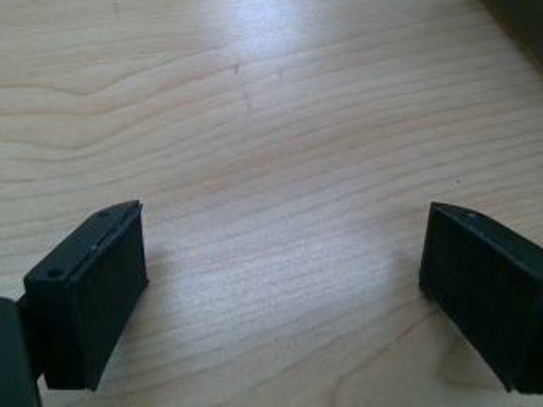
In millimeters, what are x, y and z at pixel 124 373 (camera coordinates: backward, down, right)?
(-88, 42, -36)

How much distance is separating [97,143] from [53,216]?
0.029 m

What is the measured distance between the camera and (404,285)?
0.340 ft

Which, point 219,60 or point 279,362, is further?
point 219,60

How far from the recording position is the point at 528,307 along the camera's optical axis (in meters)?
0.064

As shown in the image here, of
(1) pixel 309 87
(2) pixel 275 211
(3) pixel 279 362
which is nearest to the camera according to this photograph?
(3) pixel 279 362

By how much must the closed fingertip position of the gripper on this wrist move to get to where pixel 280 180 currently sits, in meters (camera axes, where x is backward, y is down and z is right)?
(-0.005, -0.014, -0.001)

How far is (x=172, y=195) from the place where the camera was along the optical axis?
0.113 metres

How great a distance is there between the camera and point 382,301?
10.1 centimetres

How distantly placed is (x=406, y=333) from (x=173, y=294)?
0.204 ft

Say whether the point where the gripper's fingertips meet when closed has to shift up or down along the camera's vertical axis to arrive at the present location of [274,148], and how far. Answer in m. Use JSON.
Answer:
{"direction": "up", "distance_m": 0.025}

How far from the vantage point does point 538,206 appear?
0.390 ft

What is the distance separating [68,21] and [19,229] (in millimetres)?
99

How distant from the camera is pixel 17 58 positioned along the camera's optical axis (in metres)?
0.139

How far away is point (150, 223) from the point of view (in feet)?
0.354

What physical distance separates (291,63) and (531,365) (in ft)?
0.394

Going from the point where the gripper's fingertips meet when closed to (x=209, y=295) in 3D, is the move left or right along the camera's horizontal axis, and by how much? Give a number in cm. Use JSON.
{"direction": "left", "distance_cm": 2.1}

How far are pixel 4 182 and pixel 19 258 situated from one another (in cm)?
2.9

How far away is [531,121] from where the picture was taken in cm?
13.6

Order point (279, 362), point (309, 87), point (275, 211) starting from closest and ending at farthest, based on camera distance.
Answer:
point (279, 362) → point (275, 211) → point (309, 87)

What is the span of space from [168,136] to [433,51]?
0.111 m

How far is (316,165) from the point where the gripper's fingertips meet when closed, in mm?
23

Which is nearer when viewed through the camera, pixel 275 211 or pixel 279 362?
pixel 279 362

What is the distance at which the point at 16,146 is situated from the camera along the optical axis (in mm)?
118

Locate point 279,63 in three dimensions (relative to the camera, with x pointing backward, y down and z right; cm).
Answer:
(-14.4, -5.5, 0.3)

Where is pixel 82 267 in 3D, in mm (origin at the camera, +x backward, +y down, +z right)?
(-62, 11, -33)
